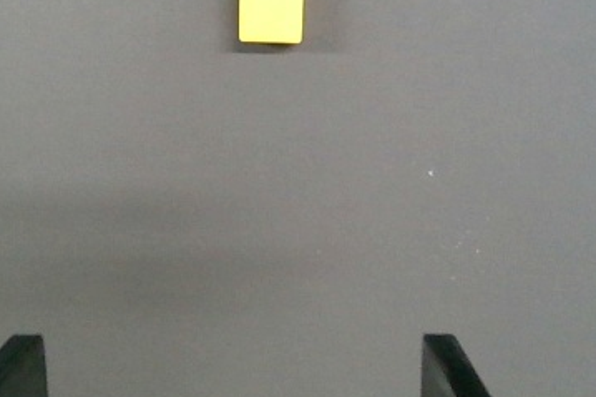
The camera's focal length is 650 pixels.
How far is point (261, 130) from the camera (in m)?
0.578
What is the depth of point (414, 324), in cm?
60.5
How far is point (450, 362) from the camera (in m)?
0.131
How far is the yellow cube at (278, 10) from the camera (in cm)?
51.6
